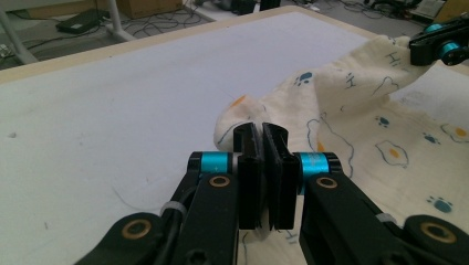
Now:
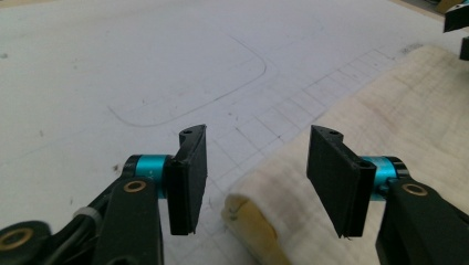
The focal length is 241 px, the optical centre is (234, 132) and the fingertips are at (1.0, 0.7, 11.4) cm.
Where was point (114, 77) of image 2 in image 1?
[118, 153]
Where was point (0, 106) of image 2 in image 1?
[7, 195]
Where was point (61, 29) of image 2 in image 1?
[68, 100]
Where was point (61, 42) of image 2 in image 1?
[68, 115]
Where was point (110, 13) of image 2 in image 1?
[114, 78]
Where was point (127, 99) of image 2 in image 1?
[131, 178]
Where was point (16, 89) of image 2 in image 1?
[23, 174]
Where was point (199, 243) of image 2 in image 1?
out of view
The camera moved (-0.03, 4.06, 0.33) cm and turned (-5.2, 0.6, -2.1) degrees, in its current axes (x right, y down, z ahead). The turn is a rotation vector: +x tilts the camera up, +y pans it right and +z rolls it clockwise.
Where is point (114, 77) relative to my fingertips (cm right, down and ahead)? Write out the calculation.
In image 1: (118, 153)
Lens distortion: small
Corrected for the turn = (118, 153) rotated by (5.2, -0.6, 2.1) degrees = (115, 127)
Disparity in y = 127 - 77 = 50 px
Pixels from centre = 127 - 132 = -5 px
Depth = (focal length * move down - pixels from centre * move ahead) / disparity = (241 * 4.06 - (-5) * 0.33) / 50 = (978.46 - (-1.65)) / 50 = 980.11 / 50 = 19.6 cm
Right of the camera = (x - centre x) * depth / focal length = (114 - 234) * 19.6 / 241 = -9.8 cm
Down from the camera = (y - centre y) * depth / focal length = (77 - 132) * 19.6 / 241 = -4.5 cm
From the fingertips = (right, down, depth) - fingertips = (-9.8, -4.5, 19.6) - (1.0, 0.7, 11.4) = (-10.8, -5.2, 8.2) cm
Between the fingers? no
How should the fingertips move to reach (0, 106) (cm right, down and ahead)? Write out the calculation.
In image 1: (7, 195)
Lens distortion: small
Corrected for the turn = (7, 195) rotated by (5.2, -0.6, 2.1) degrees = (5, 164)
Disparity in y = 164 - 106 = 58 px
Pixels from centre = 164 - 132 = 32 px
Depth = (focal length * move down - pixels from centre * move ahead) / disparity = (241 * 4.06 - 32 * 0.33) / 58 = (978.46 - 10.56) / 58 = 967.9 / 58 = 16.7 cm
Right of the camera ≈ -16.4 cm
Down from the camera ≈ -1.8 cm
From the fingertips = (right, down, depth) - fingertips = (-16.4, -1.8, 16.7) - (1.0, 0.7, 11.4) = (-17.4, -2.5, 5.3) cm
Between the fingers? no
